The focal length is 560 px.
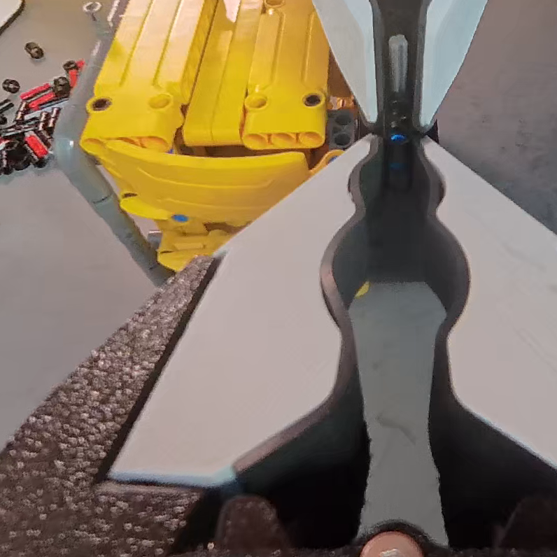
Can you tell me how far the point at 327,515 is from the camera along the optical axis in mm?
179

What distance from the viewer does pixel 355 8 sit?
129mm

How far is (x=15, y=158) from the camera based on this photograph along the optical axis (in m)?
0.308

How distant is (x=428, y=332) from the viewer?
201mm

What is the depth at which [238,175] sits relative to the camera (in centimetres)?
15.1

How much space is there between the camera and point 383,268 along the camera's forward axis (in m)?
0.199
